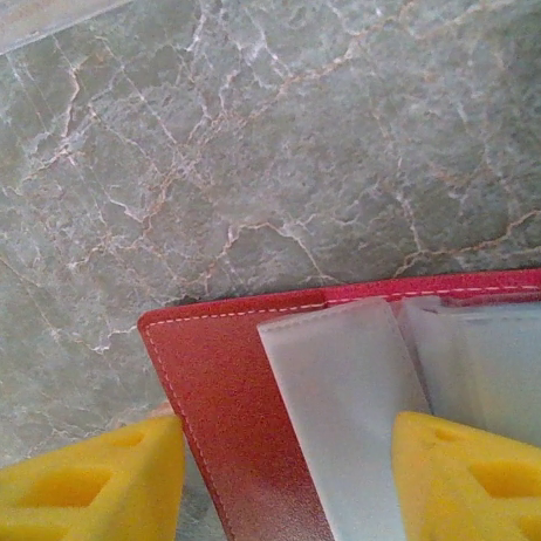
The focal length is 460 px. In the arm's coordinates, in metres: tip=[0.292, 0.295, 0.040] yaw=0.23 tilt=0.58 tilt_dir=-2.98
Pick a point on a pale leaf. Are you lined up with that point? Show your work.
Pale leaf: pixel (343, 417)
Where the gripper would land: (306, 409)
Offset right in the image ≈ 0.008 m
Offset up in the image ≈ 0.000 m
Image right, in the arm's axes = (cos(yaw), sin(yaw)) = (cos(0.23), sin(0.23)) = (0.974, 0.228)
Image up, in the arm's axes = (-sin(yaw), cos(yaw)) = (-0.228, 0.974)
Move = offset right × image right + offset up × image up = 0.008 × (0.974, 0.228) + 0.000 × (-0.228, 0.974) = (0.008, 0.002) m
Target = tip + move = (0.292, 0.295) + (0.008, 0.002) = (0.300, 0.297) m
Distance to move = √(0.008² + 0.002²) = 0.008 m
Lined up (within 0.02 m)? 0.008 < 0.02, so yes
